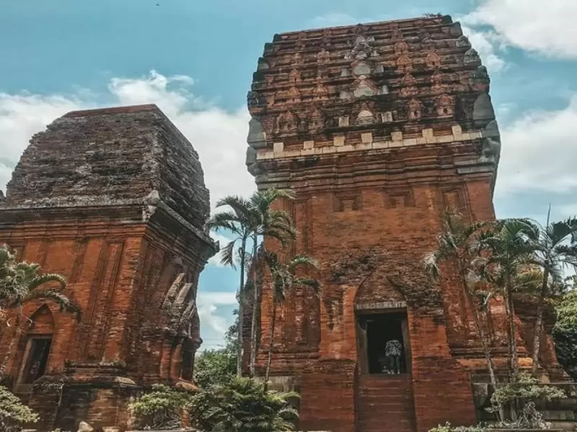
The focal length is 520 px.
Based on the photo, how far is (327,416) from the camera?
11.1 m

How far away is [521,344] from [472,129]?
5899 mm

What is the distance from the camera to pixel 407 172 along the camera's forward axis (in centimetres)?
1402

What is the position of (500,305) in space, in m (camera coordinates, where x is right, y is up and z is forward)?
(4.95, -2.10, 11.88)

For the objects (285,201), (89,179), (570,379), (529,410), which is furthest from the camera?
(89,179)

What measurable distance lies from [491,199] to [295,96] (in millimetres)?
6553

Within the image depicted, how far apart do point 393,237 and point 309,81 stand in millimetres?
5918

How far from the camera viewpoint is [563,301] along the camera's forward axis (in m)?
17.9

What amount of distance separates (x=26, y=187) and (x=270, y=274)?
9216 mm

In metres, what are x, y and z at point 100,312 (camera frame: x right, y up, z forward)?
(-5.15, -2.64, 14.39)

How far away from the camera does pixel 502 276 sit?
34.5 feet

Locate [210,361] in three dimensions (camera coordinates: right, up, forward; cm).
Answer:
(-450, -847, 3027)

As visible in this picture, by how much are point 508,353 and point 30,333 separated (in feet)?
41.1

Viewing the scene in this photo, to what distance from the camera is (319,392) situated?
37.4 ft

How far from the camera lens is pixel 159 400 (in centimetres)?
1095

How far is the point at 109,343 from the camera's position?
13958mm

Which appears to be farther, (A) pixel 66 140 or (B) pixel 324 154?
(A) pixel 66 140

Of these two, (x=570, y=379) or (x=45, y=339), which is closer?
(x=570, y=379)

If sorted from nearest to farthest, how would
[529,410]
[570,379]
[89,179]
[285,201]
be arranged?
1. [529,410]
2. [570,379]
3. [285,201]
4. [89,179]

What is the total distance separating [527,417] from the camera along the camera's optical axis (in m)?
9.49

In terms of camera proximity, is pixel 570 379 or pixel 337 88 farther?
pixel 337 88

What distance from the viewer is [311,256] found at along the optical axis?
13.3 meters

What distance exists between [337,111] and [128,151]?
23.4ft
